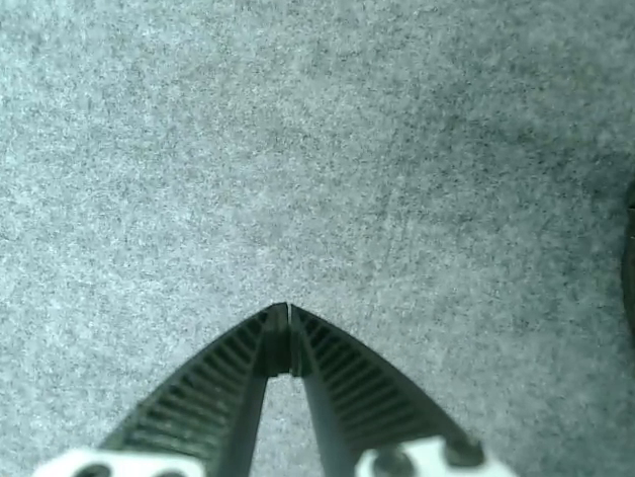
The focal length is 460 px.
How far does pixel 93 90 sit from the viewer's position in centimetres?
25.3

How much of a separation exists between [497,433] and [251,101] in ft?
0.739

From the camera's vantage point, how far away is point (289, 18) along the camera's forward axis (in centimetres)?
23.7

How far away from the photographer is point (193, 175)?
254 mm

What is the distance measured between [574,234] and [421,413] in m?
0.193

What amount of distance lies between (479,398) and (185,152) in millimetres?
211

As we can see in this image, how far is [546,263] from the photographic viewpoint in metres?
0.241

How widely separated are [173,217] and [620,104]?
239 millimetres

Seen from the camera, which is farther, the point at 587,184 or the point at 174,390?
the point at 587,184

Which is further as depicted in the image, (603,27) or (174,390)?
(603,27)

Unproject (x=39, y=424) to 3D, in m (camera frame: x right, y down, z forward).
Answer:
(-0.173, 0.116, 0.283)

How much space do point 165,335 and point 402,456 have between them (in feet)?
0.725

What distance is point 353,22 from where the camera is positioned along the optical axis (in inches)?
9.23

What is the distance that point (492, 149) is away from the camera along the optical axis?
23.5 cm

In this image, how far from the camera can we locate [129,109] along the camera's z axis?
0.252 m

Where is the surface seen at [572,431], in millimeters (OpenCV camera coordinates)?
(139, 105, 249)

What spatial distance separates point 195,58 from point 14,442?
10.29 inches

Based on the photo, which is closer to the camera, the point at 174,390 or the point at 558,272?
the point at 174,390

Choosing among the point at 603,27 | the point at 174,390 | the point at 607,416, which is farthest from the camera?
the point at 607,416

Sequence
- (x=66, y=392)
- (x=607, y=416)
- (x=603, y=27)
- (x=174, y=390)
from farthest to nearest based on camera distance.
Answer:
(x=66, y=392) > (x=607, y=416) > (x=603, y=27) > (x=174, y=390)

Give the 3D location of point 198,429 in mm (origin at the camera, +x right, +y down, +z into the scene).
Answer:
(-21, 34, 81)

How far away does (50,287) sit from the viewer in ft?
0.888

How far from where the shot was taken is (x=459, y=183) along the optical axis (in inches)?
9.44
